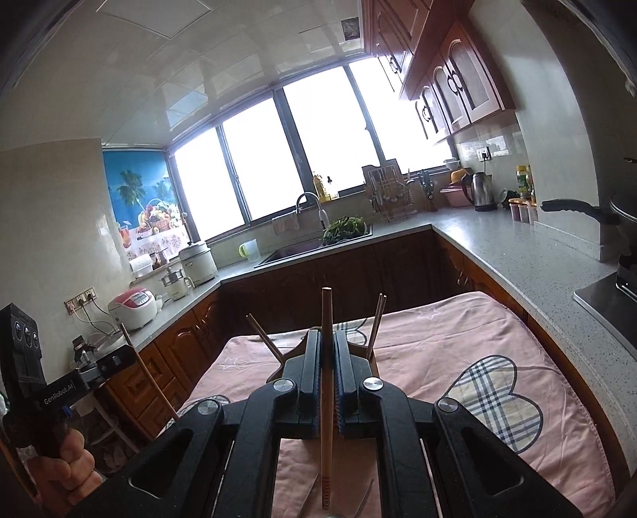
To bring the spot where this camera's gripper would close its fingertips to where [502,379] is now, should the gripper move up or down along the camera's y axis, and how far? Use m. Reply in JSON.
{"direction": "down", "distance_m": 0.137}

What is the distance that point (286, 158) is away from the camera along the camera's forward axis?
2002 millimetres

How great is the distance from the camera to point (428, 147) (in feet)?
5.61

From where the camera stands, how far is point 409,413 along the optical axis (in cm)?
6.3

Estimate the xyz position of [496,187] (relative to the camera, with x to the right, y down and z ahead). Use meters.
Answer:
(1.074, -0.531, 1.178)

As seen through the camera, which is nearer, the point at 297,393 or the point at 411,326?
the point at 297,393

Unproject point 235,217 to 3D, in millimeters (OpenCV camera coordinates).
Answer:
(-869, -550, 2258)

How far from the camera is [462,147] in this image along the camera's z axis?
153.8 centimetres

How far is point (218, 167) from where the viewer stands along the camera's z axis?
2112 mm

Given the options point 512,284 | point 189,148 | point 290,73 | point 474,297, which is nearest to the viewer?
point 512,284

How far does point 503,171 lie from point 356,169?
119.0cm

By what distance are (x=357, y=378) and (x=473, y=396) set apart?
351 millimetres

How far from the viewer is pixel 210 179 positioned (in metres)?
2.17

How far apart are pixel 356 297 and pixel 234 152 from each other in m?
1.78

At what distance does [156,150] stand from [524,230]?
3026mm

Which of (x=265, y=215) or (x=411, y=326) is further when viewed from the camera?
(x=265, y=215)

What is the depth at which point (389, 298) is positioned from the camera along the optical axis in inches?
57.00

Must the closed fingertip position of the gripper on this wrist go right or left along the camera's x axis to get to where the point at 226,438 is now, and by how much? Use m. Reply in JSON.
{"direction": "left", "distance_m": 0.031}

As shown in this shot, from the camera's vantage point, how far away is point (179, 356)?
1124mm

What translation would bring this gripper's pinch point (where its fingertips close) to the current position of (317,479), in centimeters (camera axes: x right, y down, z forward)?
(-1.0, 24.7, 12.1)

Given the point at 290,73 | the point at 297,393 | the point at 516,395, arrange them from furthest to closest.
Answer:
the point at 290,73, the point at 516,395, the point at 297,393

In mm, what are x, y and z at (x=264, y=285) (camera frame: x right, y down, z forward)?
(-385, 81, 1569)

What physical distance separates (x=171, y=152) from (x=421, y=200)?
2.54m

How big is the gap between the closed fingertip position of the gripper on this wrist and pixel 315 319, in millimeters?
1483

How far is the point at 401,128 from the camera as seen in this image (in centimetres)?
173.4

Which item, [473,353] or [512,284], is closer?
[473,353]

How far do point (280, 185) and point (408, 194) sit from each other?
44.84 inches
